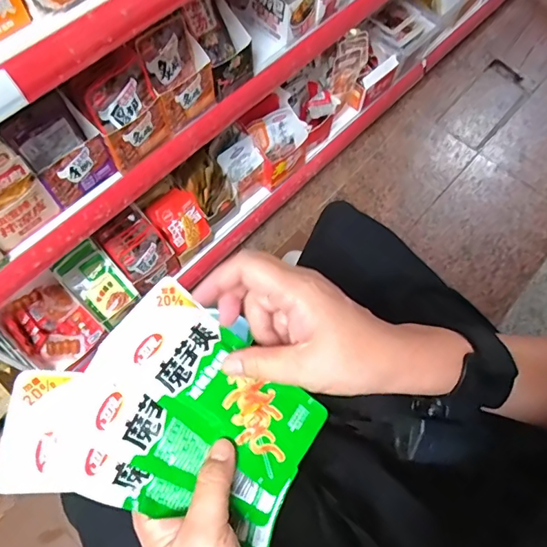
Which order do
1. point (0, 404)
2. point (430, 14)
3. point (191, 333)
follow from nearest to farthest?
point (191, 333) → point (0, 404) → point (430, 14)

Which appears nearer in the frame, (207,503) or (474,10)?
(207,503)

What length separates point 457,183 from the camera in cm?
119.2

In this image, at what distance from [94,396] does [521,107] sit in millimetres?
1379

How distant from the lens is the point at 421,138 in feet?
4.040

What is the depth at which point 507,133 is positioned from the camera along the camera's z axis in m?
1.245

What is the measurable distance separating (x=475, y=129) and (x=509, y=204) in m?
0.237

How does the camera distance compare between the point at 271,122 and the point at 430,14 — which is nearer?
the point at 271,122

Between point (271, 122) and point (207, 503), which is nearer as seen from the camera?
point (207, 503)

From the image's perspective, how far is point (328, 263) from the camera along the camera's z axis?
58.5cm

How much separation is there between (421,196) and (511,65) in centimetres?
54.3

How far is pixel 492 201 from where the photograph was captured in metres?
1.164

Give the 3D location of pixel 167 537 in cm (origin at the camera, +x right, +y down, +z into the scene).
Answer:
(-6.1, 15.2, 26.5)

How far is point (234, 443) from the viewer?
0.303m

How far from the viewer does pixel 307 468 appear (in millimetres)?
505

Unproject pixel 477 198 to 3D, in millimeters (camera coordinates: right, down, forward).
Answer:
(520, -193, 1172)

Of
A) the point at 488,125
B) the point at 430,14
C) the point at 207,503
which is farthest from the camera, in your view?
the point at 488,125

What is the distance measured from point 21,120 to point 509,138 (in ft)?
3.846

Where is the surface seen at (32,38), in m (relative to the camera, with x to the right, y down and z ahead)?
(-0.247, -0.240, 0.470)

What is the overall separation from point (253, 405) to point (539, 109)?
4.361 ft

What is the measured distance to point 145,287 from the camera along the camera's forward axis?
883mm

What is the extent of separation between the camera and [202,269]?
97.8cm

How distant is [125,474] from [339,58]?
876 millimetres
